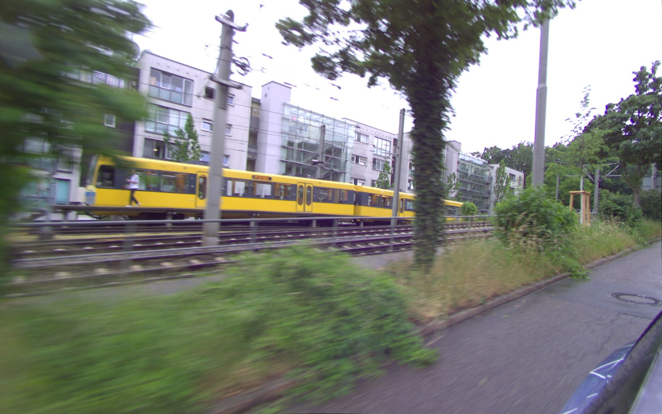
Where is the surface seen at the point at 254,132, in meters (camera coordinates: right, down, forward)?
(-7.37, -6.98, 35.06)

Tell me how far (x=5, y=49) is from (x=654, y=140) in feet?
76.3

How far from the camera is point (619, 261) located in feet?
32.0

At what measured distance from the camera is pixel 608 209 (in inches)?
613

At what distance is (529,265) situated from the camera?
6.78 metres

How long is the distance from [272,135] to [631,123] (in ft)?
86.7

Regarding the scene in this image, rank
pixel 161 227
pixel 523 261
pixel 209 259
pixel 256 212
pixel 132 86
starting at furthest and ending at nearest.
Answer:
pixel 256 212 > pixel 161 227 > pixel 209 259 > pixel 523 261 > pixel 132 86

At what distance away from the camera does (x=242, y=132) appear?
32.0m

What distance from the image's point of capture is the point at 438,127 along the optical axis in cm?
591

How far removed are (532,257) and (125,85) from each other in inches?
294

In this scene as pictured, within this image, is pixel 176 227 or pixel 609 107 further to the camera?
pixel 609 107

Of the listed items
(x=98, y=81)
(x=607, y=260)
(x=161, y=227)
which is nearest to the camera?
(x=98, y=81)

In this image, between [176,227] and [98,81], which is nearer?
[98,81]

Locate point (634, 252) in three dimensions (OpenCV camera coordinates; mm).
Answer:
(10374, 1604, 11534)

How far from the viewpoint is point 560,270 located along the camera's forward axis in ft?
23.9

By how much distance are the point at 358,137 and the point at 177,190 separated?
25544 mm

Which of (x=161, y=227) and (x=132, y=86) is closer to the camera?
(x=132, y=86)

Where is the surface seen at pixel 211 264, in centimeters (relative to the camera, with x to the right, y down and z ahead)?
(-335, 172, 994)

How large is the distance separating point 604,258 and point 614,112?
1309 centimetres

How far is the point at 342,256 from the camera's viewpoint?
8080 millimetres

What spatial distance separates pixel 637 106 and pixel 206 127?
29330 millimetres

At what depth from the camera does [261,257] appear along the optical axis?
27.2 ft

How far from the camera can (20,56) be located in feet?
7.32
